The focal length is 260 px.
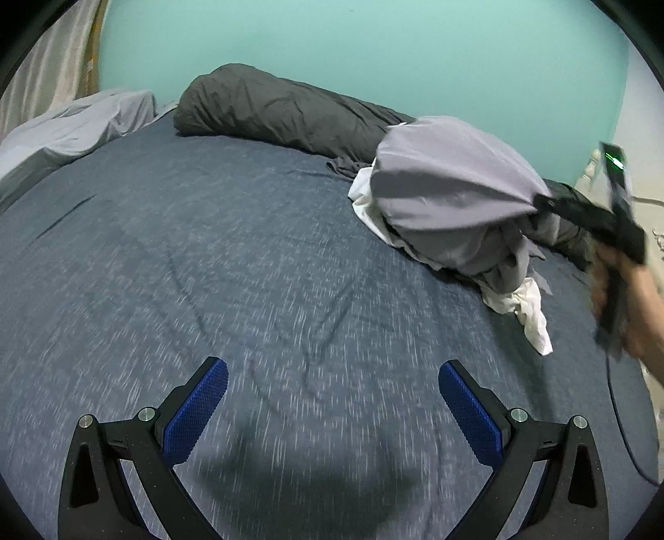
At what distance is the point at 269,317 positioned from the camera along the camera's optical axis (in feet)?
0.874

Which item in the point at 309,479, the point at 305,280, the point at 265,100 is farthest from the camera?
the point at 265,100

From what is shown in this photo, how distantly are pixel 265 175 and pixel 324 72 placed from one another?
615 mm

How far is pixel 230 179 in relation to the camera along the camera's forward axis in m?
0.468

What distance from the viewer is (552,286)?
0.554 m

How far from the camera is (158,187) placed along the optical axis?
39.1 centimetres

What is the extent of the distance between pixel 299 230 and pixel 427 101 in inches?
32.66

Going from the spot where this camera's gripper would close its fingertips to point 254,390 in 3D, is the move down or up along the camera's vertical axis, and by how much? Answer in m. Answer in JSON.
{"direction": "down", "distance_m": 0.060}

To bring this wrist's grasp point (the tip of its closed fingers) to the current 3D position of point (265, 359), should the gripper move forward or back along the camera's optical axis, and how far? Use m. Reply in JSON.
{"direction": "forward", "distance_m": 0.100}

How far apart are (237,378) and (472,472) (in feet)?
0.855

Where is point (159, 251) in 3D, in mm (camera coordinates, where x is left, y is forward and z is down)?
(233, 285, -43)

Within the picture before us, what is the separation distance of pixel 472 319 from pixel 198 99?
0.880 metres

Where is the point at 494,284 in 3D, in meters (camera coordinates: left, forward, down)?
(-0.293, 0.394, 0.002)

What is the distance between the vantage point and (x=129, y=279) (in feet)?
0.784

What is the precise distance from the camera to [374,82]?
73.6 cm

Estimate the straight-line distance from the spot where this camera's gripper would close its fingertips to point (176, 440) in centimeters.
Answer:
8.9

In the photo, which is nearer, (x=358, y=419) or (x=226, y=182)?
(x=358, y=419)

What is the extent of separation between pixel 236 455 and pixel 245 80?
2.851 feet

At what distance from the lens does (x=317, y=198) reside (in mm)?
483

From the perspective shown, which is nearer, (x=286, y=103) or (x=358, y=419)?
(x=358, y=419)

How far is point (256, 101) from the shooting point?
57.2 cm

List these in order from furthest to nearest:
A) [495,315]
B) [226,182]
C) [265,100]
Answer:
[265,100] → [226,182] → [495,315]

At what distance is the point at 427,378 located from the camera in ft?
0.856

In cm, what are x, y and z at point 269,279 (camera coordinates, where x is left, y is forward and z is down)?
(7.6, 30.5, -0.5)

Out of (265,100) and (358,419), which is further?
(265,100)

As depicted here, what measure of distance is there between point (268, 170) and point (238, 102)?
29.2 centimetres

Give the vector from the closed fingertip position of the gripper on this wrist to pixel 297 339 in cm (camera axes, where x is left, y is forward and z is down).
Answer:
(3.5, 12.7, 2.3)
